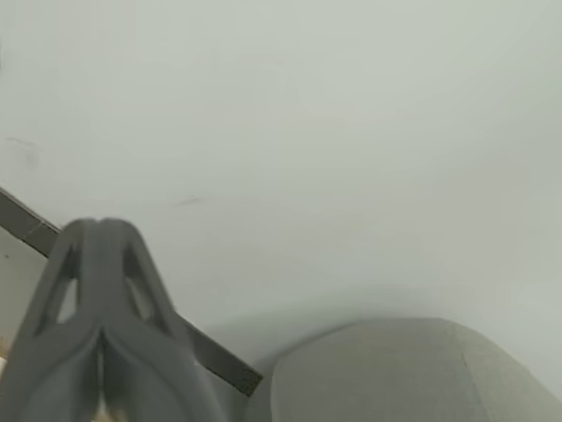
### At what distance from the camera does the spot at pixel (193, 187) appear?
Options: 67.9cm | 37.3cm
67.9cm

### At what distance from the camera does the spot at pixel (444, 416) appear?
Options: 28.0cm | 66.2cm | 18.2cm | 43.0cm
66.2cm

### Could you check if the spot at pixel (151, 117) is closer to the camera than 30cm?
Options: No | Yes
No

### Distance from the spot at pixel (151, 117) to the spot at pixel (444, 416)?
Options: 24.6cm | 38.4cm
38.4cm

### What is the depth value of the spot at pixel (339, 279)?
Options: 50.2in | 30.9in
30.9in

